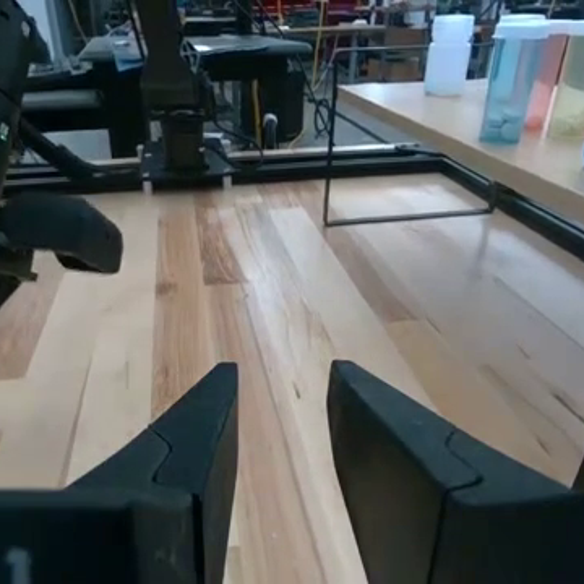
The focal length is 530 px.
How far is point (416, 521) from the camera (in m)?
0.065
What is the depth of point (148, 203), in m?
0.677
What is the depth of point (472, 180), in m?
0.684
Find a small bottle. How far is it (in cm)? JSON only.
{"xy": [518, 34], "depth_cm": 28.1}
